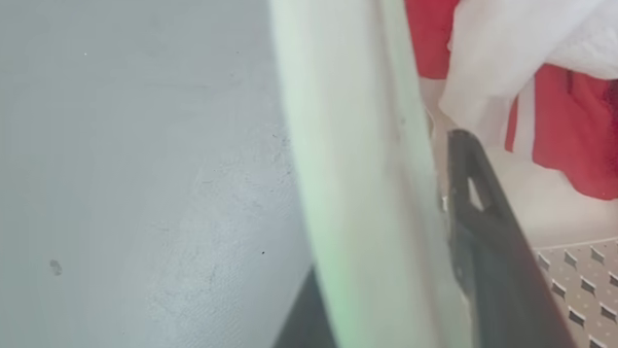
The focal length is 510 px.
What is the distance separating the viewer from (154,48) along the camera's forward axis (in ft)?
1.534

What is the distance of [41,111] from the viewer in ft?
1.638

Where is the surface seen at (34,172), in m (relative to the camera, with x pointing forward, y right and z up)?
(0.511, -0.235, 0.004)

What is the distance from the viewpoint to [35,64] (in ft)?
1.611

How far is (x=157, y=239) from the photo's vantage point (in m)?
0.491

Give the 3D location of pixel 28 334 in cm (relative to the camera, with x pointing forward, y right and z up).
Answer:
(53.3, -24.3, -14.0)

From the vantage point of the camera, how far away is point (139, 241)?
0.496m

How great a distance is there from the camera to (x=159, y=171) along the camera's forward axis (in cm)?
48.5

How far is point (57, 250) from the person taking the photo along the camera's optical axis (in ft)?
1.701

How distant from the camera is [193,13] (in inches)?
17.85

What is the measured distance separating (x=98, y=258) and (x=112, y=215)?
4.0 cm

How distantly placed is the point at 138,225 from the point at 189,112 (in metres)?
0.110

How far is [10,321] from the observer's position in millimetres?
535

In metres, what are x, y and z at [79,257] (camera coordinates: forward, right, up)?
(0.514, -0.196, -0.071)
